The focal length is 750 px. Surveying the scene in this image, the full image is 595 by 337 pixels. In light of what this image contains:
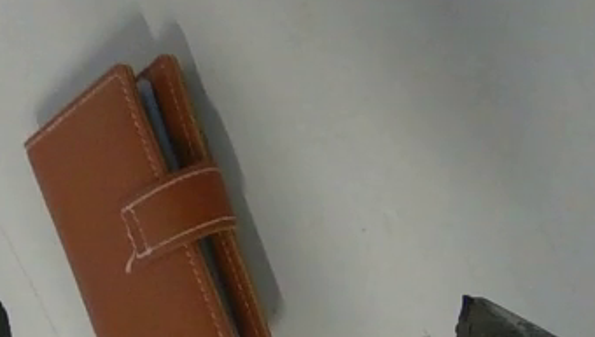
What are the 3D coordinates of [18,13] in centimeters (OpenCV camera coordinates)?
(-10.8, -6.0, 28.7)

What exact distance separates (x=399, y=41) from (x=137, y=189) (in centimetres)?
9.6

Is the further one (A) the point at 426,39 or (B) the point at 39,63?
(B) the point at 39,63

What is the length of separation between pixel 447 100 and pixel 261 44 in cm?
6.0

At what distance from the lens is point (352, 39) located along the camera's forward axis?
0.21m

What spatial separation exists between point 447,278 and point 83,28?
155mm

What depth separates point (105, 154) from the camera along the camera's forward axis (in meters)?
0.25

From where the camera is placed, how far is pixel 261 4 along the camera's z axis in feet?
0.75

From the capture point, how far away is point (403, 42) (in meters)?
0.20

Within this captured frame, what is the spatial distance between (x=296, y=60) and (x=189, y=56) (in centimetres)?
4.1

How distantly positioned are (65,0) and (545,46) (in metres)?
0.17

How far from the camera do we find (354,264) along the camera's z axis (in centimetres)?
22.2

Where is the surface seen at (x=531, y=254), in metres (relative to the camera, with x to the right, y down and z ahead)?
(0.058, 0.022, 0.194)

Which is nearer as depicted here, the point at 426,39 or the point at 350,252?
the point at 426,39

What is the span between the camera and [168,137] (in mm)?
241

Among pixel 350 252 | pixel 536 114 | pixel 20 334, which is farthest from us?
pixel 20 334

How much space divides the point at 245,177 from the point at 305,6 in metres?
0.06

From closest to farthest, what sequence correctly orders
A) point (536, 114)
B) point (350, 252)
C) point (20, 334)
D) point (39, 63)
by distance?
point (536, 114)
point (350, 252)
point (39, 63)
point (20, 334)

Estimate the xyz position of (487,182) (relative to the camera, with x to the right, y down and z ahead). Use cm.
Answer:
(4.8, 0.4, 19.8)

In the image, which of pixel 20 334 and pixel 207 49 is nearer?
pixel 207 49

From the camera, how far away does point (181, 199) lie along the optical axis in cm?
23.0

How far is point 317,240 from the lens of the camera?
0.23m

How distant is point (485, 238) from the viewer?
0.20 m
